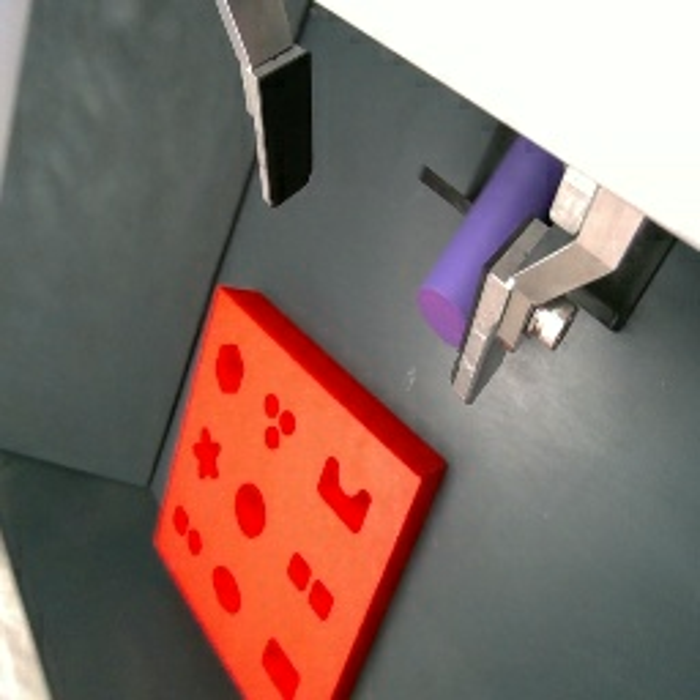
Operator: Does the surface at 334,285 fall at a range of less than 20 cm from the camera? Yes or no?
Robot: no
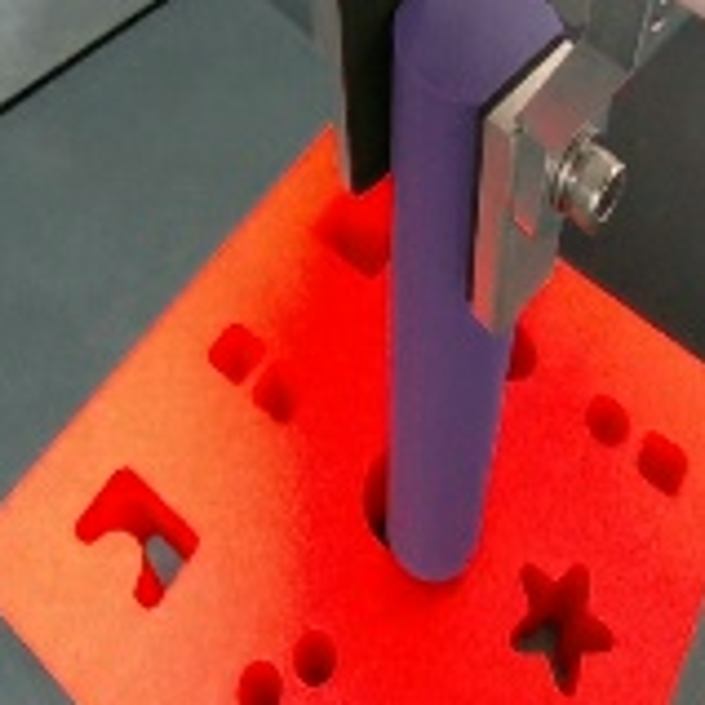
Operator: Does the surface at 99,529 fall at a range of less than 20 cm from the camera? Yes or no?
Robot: no
